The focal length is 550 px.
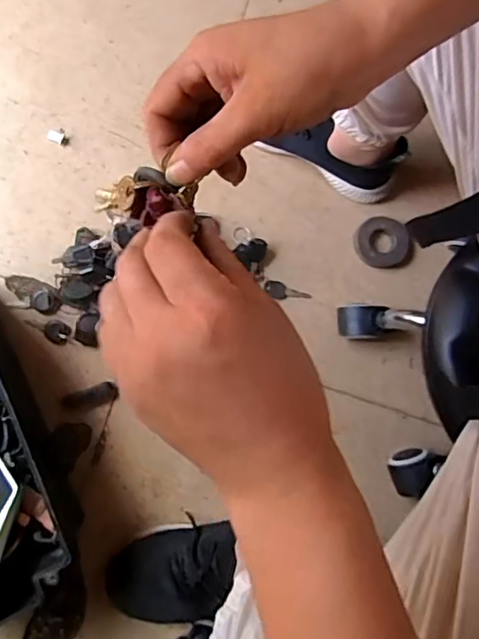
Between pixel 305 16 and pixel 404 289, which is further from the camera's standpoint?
pixel 404 289

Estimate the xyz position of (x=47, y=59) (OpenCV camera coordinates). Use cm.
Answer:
(-27.1, -36.5, 70.1)

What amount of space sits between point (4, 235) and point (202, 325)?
560 mm

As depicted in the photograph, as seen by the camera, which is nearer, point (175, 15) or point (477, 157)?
point (477, 157)

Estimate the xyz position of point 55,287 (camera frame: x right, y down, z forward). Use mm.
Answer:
(-237, -42, 689)

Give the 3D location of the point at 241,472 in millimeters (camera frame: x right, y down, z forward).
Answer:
(-1, 61, 243)

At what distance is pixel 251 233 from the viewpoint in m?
0.719

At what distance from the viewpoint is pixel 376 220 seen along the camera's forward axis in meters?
0.738

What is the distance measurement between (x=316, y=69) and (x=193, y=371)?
0.143 m

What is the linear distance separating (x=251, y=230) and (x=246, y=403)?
51.5 cm

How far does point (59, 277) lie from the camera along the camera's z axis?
26.74 inches

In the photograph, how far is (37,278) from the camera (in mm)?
687

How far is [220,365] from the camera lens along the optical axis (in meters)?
0.221

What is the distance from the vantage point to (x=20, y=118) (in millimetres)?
696

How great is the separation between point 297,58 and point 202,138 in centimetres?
5.9

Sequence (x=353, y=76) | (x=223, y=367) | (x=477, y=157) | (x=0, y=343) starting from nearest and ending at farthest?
(x=223, y=367), (x=353, y=76), (x=477, y=157), (x=0, y=343)

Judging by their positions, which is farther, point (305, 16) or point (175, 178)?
point (175, 178)

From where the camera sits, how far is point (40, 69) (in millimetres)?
700

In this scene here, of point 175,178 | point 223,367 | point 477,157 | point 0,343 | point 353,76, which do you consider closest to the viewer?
point 223,367

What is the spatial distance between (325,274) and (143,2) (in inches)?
18.51

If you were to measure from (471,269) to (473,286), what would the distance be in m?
0.019

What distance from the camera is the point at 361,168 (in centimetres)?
66.8

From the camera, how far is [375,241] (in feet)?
2.436
